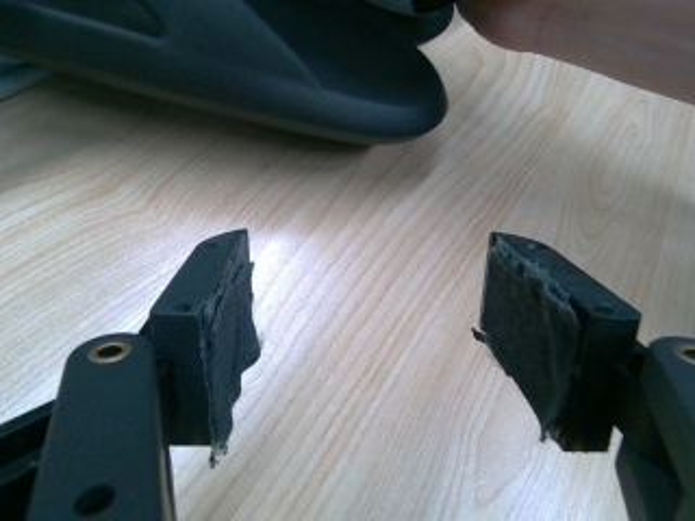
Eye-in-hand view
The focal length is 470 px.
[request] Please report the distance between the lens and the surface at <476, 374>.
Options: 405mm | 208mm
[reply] 208mm
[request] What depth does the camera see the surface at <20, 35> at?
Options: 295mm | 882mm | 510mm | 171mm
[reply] 171mm
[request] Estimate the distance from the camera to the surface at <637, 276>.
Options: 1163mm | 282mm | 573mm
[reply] 282mm
